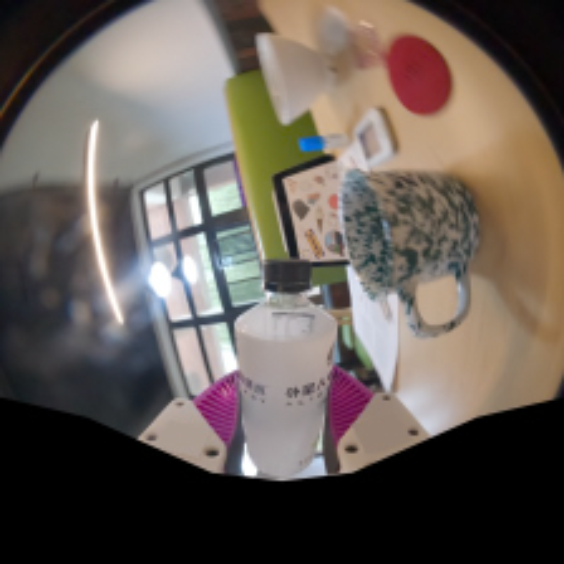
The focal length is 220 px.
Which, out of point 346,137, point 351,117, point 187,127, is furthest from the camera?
point 187,127

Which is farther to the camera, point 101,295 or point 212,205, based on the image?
point 212,205

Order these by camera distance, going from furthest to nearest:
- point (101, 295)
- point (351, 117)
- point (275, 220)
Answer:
point (101, 295) → point (275, 220) → point (351, 117)

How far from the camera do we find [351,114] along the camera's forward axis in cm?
25.3

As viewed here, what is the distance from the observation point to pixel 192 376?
320.3 centimetres

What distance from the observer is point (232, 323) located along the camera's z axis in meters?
3.063

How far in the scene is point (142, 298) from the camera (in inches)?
110.18

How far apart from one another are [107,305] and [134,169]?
1765mm

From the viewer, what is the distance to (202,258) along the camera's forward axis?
116.69 inches

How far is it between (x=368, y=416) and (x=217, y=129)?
8.737 ft

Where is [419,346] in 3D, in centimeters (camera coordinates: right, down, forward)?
(17.2, 8.3, 23.1)

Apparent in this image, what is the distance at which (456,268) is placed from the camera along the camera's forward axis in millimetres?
112

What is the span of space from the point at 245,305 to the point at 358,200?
297.7cm

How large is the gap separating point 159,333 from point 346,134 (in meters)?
3.511

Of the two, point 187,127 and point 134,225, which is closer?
point 187,127

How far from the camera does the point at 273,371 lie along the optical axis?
96 mm

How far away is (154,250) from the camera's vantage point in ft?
9.700

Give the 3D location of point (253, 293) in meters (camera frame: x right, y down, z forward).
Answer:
(-0.420, 0.173, 3.022)

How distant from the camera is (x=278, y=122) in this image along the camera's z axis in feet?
2.941

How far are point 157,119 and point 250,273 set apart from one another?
2250 millimetres

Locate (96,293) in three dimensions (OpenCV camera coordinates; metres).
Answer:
(-2.292, 0.155, 1.948)

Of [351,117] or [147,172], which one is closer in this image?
[351,117]

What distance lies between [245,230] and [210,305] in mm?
1198
